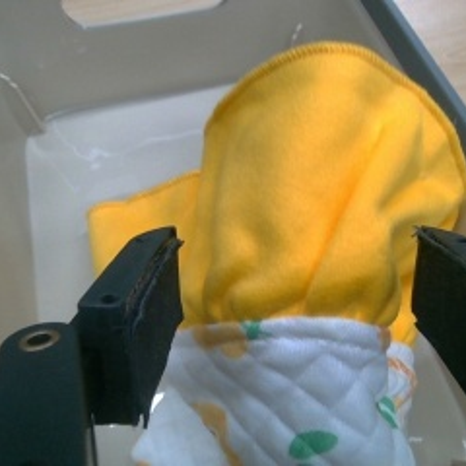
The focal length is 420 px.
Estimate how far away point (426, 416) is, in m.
0.19
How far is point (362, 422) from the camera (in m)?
0.10
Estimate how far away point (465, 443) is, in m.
0.18
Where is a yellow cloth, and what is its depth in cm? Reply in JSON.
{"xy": [332, 167], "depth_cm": 10.9}
